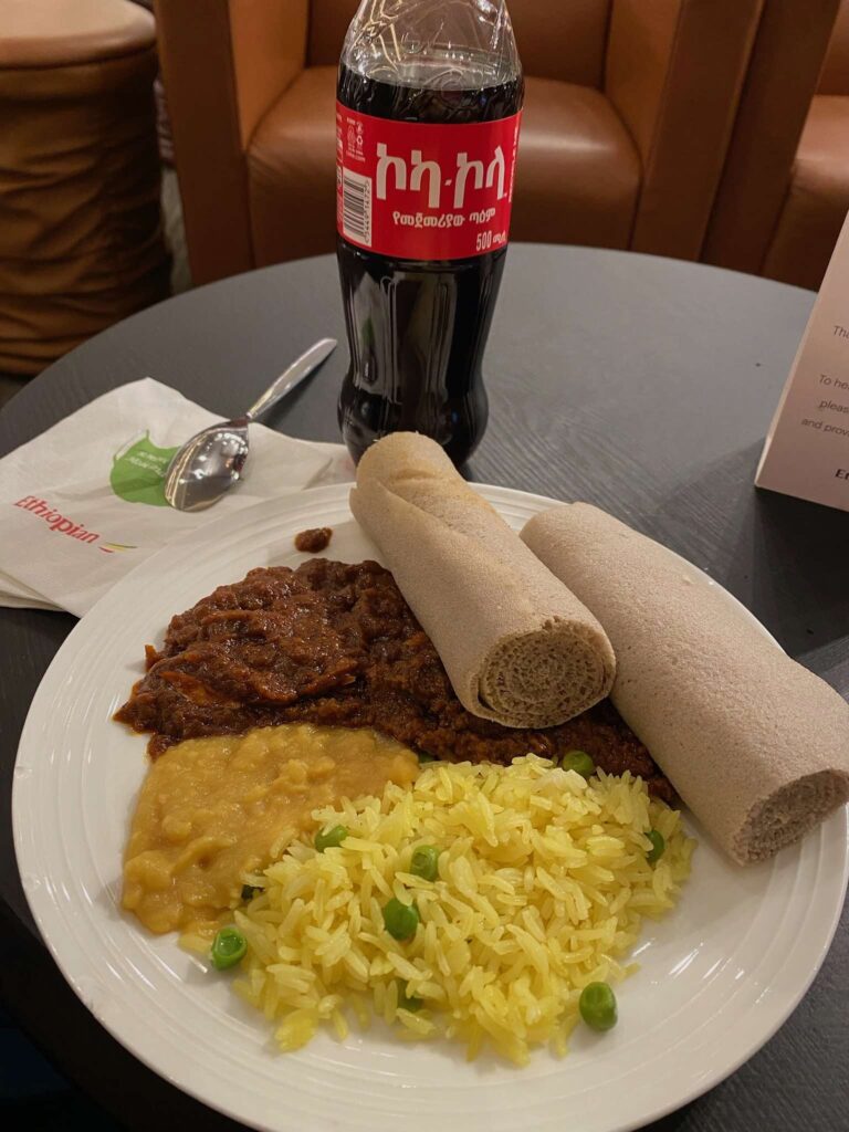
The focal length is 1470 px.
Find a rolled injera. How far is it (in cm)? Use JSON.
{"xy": [480, 591], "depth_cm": 45.9}
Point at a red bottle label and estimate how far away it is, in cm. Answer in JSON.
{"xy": [425, 186], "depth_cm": 48.1}
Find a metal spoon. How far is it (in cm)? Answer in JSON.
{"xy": [229, 442], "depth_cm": 57.2}
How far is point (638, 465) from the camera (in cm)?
59.0
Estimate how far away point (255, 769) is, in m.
0.444
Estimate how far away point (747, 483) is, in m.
0.584
